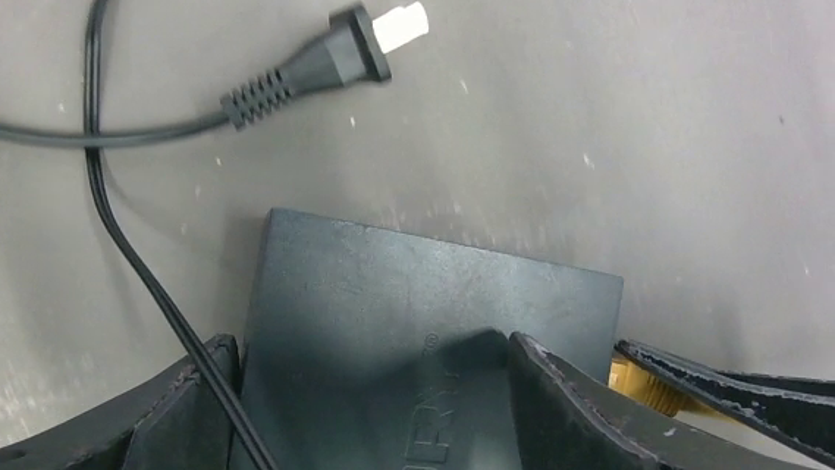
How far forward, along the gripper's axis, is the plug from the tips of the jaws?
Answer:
49 millimeters
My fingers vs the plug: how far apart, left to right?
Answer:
8 millimeters to the left
